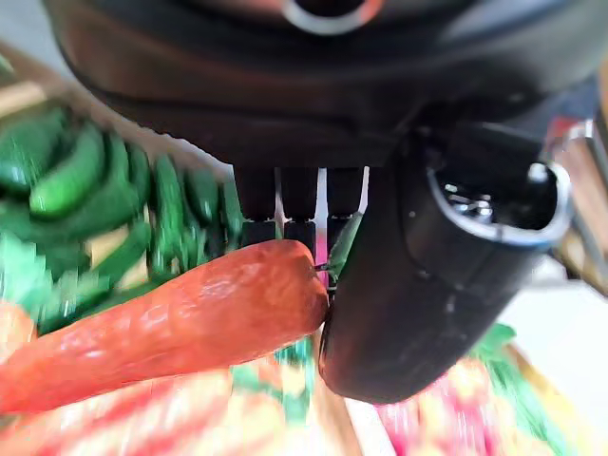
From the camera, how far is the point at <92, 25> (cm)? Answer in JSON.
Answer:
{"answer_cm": 4.2}
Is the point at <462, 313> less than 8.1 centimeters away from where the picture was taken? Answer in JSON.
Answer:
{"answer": true}
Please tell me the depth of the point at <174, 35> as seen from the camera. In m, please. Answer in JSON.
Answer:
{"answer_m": 0.042}
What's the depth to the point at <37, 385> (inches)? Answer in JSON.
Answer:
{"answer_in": 3.7}
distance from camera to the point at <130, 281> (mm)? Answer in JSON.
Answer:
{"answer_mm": 273}
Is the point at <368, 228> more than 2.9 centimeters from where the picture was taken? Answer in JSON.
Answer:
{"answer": true}
